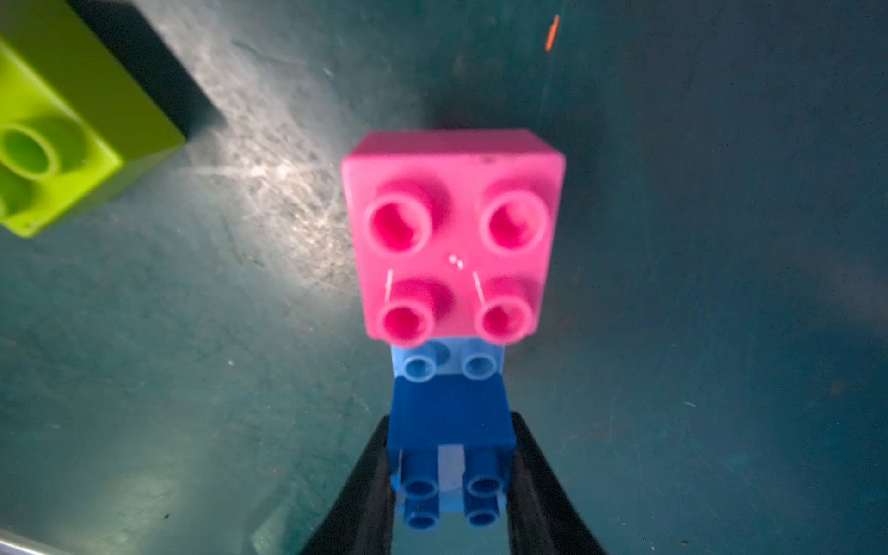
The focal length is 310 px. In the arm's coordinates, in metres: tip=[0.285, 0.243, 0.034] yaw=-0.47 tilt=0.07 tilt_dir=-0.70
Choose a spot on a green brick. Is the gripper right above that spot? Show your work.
Green brick: pixel (88, 133)
Spot straight below the gripper: (443, 447)
Gap right in the image ≈ -0.066 m
Gap up in the image ≈ 0.083 m
Image right, in the arm's axes = (cos(yaw), sin(yaw)) = (cos(-0.47), sin(-0.47)) = (0.892, -0.453)
Image up, in the arm's axes = (-sin(yaw), cos(yaw)) = (0.453, 0.892)
Move = gap right × image right + gap up × image up = -0.066 × (0.892, -0.453) + 0.083 × (0.453, 0.892) = (-0.021, 0.104) m
New position = tip + move = (0.285, 0.243) + (-0.021, 0.104) = (0.264, 0.347) m
Distance to move = √((-0.021)² + 0.104²) = 0.106 m
Lined up (within 0.02 m)? 0.106 ≥ 0.02, so no
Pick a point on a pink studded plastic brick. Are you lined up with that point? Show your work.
Pink studded plastic brick: pixel (430, 203)
Spot straight below the gripper: (443, 447)
Gap right in the image ≈ -0.003 m
Gap up in the image ≈ 0.075 m
Image right, in the arm's axes = (cos(yaw), sin(yaw)) = (cos(-0.47), sin(-0.47)) = (0.892, -0.453)
Image up, in the arm's axes = (-sin(yaw), cos(yaw)) = (0.453, 0.892)
Move = gap right × image right + gap up × image up = -0.003 × (0.892, -0.453) + 0.075 × (0.453, 0.892) = (0.031, 0.068) m
New position = tip + move = (0.285, 0.243) + (0.031, 0.068) = (0.316, 0.311) m
Distance to move = √(0.031² + 0.068²) = 0.075 m
Lined up (within 0.02 m)? 0.075 ≥ 0.02, so no
